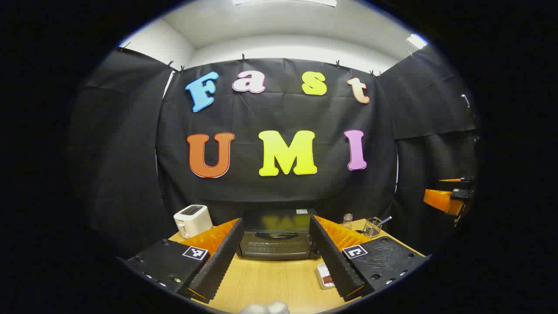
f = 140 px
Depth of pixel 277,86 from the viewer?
roughly 792 mm
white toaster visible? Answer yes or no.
yes
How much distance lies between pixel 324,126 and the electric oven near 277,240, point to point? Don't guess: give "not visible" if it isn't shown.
roughly 730 mm
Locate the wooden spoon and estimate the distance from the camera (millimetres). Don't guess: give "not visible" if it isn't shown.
not visible
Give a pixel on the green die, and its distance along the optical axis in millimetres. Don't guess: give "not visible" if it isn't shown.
not visible
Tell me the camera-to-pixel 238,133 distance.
roughly 775 mm
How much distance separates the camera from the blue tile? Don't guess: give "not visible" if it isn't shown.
not visible
